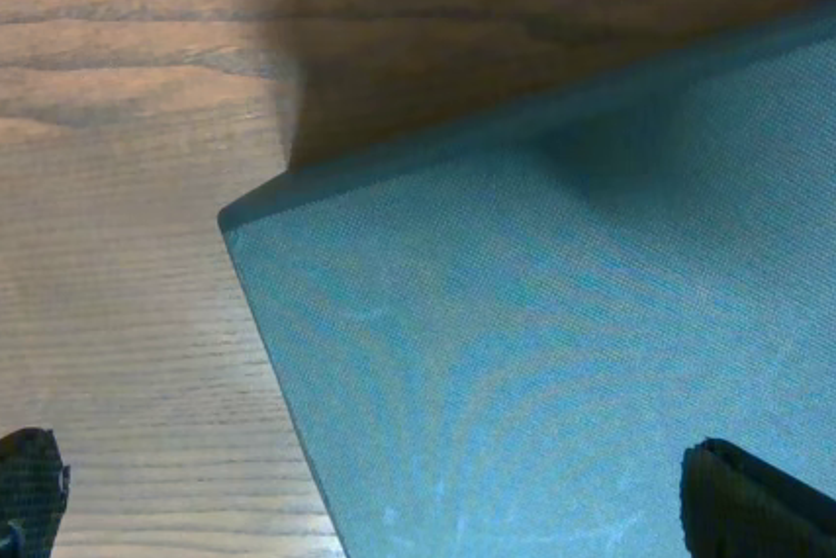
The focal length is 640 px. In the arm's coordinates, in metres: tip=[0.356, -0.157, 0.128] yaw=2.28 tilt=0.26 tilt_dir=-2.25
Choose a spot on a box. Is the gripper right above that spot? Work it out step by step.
Box: at (627, 284)
Where the gripper would land: (382, 339)
Error right in the image ≈ 0.056 m
Error up in the image ≈ 0.014 m
Image right, in the arm's axes = (cos(yaw), sin(yaw)) = (cos(2.28), sin(2.28)) = (-0.651, 0.759)
Image up, in the arm's axes = (-sin(yaw), cos(yaw)) = (-0.759, -0.651)
Move = error right × image right + error up × image up = 0.056 × (-0.651, 0.759) + 0.014 × (-0.759, -0.651) = (-0.047, 0.033) m
Goal = tip + move = (0.356, -0.157) + (-0.047, 0.033) = (0.309, -0.124) m
Length of the move = √((-0.047)² + 0.033²) = 0.057 m
Lined up (within 0.02 m)? 0.057 ≥ 0.02, so no
